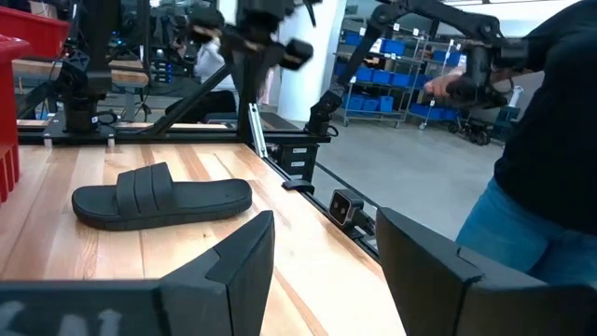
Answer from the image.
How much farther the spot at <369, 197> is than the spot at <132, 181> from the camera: 240.2 cm.
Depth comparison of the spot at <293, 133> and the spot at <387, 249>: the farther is the spot at <293, 133>.
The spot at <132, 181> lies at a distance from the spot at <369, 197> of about 256.4 cm.
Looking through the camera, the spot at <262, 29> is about 44.0 cm away.
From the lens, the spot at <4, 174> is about 40.6 cm away.
